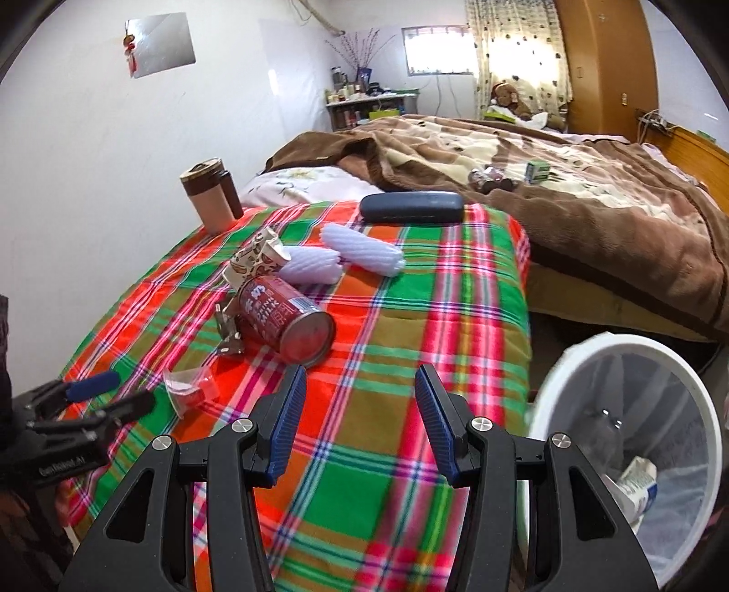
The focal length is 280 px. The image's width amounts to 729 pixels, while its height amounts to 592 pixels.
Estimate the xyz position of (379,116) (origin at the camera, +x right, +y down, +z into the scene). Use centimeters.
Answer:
(18.4, -155.9, 197.8)

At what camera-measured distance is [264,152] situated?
1542mm

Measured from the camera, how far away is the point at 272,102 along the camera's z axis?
145.0cm

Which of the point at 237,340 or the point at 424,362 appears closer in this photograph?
the point at 424,362

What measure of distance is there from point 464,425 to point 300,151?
100.3 centimetres

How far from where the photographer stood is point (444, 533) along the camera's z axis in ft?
0.356

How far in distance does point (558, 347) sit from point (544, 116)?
215.2cm

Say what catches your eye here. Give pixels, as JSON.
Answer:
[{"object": "white mesh wastebasket", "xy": [587, 364]}]

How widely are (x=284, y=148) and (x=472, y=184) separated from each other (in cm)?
67.9

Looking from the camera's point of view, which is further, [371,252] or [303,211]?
[303,211]

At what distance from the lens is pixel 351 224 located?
38.4 centimetres

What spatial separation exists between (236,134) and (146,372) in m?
1.550

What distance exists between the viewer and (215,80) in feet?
3.330

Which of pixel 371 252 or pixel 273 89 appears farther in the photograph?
pixel 273 89

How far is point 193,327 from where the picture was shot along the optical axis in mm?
276

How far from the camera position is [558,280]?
470mm

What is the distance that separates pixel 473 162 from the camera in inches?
27.43

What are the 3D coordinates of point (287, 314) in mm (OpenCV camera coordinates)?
(-49, 8, 191)
